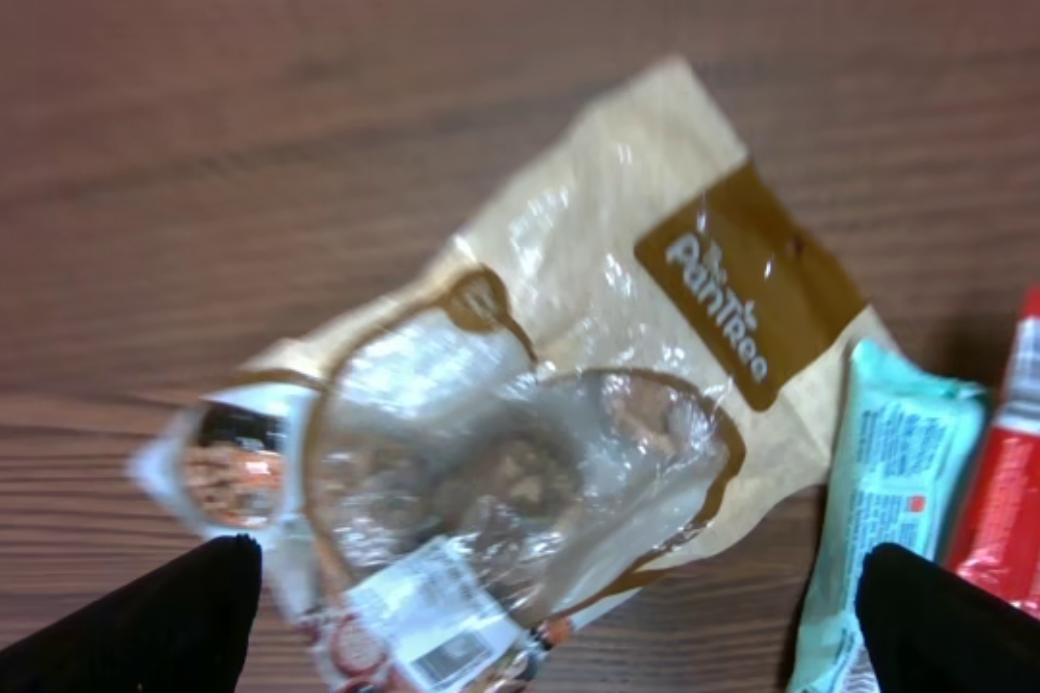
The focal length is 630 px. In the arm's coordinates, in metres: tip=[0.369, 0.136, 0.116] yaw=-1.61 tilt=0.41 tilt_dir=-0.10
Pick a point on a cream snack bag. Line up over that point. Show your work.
Cream snack bag: at (544, 424)
Spot straight below the gripper: (553, 445)
Gap right in the picture ≈ -0.003 m
Gap up in the picture ≈ 0.007 m
Picture right, in the arm's axes = (cos(yaw), sin(yaw)) = (cos(-1.61), sin(-1.61)) = (-0.039, -0.999)
Picture up, in the arm's axes = (-sin(yaw), cos(yaw)) = (0.999, -0.039)
Move = gap right × picture right + gap up × picture up = -0.003 × (-0.039, -0.999) + 0.007 × (0.999, -0.039) = (0.007, 0.003) m
New position = tip + move = (0.369, 0.136) + (0.007, 0.003) = (0.376, 0.139) m
Length of the move = √(0.007² + 0.003²) = 0.008 m
Lined up to begin with (within 0.02 m)? 0.008 < 0.02, so yes
